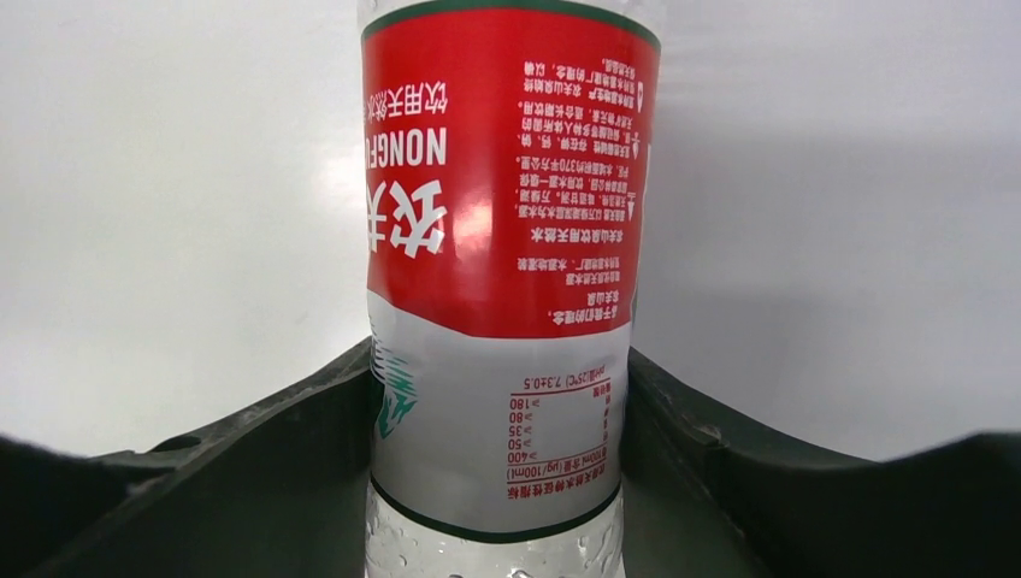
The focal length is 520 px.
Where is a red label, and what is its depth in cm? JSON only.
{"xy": [512, 90], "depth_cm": 8.6}
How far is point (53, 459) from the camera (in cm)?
4.0
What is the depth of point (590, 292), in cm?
9.4
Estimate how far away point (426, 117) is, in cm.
8.8
